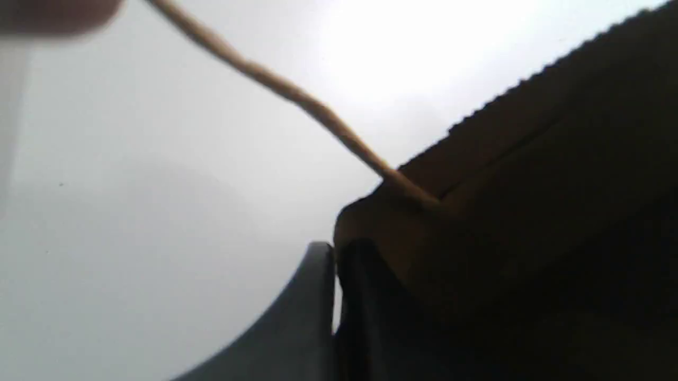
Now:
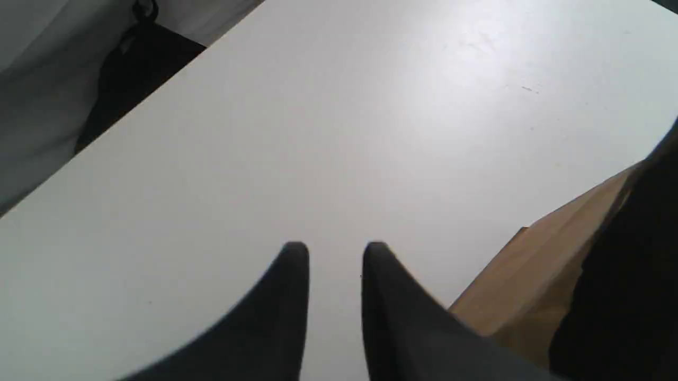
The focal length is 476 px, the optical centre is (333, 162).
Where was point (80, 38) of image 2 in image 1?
out of view
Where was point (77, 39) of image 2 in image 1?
out of view
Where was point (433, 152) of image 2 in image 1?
[482, 86]
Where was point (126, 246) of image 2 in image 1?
[43, 76]
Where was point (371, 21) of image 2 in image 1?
out of view
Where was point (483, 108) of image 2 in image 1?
[541, 53]
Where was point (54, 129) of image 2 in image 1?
out of view
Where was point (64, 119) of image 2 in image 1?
out of view
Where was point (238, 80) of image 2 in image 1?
out of view
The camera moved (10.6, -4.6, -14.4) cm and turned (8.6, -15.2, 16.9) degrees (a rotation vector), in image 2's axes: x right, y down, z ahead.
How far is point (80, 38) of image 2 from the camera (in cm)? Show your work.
In image 1: out of view, so can't triangulate
Depth ~ 109.5 cm
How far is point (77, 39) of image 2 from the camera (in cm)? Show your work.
In image 1: out of view, so can't triangulate
Depth ~ 108.7 cm
